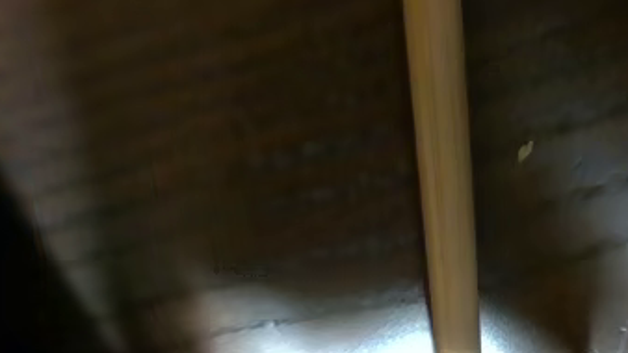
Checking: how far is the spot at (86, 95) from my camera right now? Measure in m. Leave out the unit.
0.085
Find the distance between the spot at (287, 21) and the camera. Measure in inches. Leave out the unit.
3.1
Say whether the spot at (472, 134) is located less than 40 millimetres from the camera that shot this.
nope
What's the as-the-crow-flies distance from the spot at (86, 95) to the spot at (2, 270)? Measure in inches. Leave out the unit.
1.2
